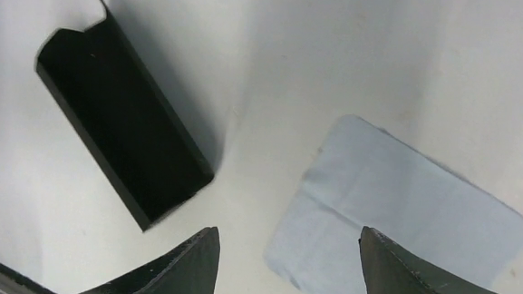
### How wide does the hand have to open to take the black oblong faceted case?
A) 75 mm
B) 43 mm
A

### depth check: the black oblong faceted case vs the pale blue cloth, which is farther
A) the pale blue cloth
B) the black oblong faceted case
B

### Can you estimate how long the black oblong faceted case is?
A) 294 mm
B) 88 mm
C) 161 mm
C

